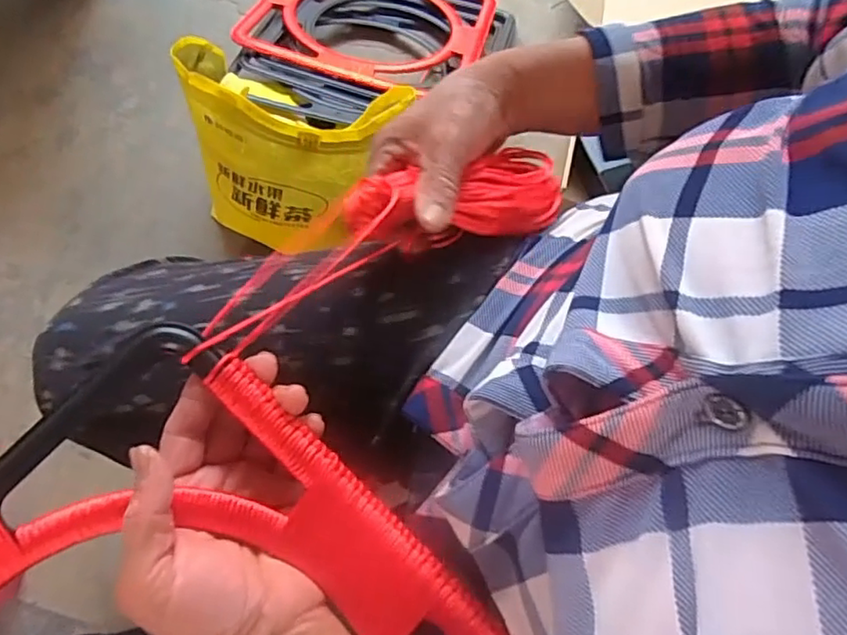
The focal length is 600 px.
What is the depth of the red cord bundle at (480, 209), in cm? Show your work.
Endpoints: (343, 199), (562, 191)
True size: about 13.9 cm
Apparent size = sqrt((562 - 343)^2 + (199 - 191)^2) = 219 px
Depth = focal length * true size / apparent size = 600 * 13.9 / 219 = 38.1 cm
